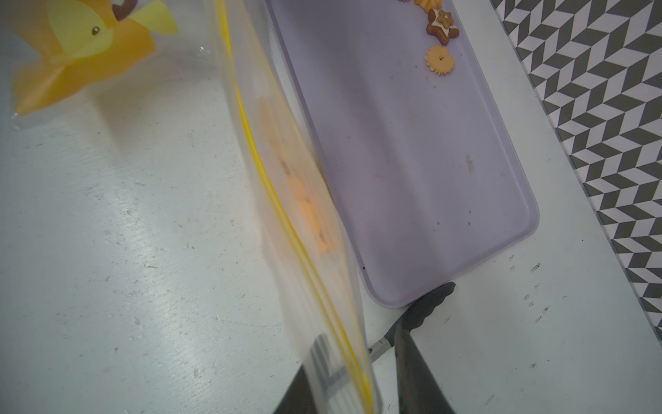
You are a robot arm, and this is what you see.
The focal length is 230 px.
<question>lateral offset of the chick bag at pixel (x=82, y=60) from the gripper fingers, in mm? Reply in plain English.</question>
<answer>The off-center distance of the chick bag at pixel (x=82, y=60) from the gripper centerline is 196 millimeters to the left.</answer>
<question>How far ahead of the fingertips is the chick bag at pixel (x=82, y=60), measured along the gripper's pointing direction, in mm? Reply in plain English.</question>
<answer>For the fingertips to be even with the chick bag at pixel (x=82, y=60), the arm must advance 139 millimeters.</answer>
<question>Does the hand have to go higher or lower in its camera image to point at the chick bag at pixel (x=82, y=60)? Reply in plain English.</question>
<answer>In the camera picture, the vertical way to aim at the chick bag at pixel (x=82, y=60) is up.</answer>
